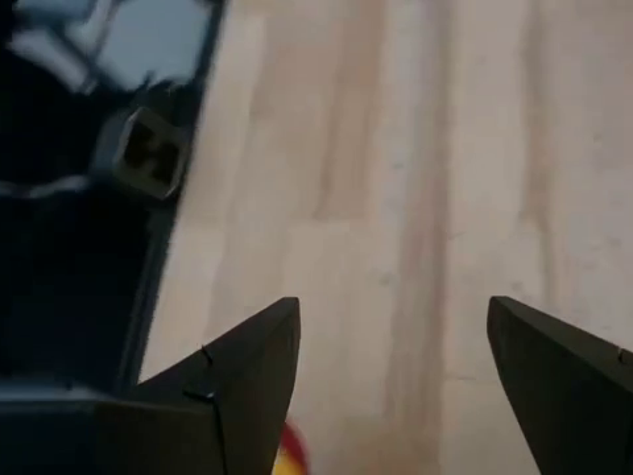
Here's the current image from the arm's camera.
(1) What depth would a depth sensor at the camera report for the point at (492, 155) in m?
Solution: ~0.211 m
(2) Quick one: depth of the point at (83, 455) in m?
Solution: ~0.038 m
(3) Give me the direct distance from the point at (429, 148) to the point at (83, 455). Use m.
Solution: ~0.219 m
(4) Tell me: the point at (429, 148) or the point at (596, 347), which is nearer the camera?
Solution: The point at (596, 347)
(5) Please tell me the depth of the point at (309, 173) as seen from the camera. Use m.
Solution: ~0.262 m
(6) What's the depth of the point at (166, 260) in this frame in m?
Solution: ~0.294 m
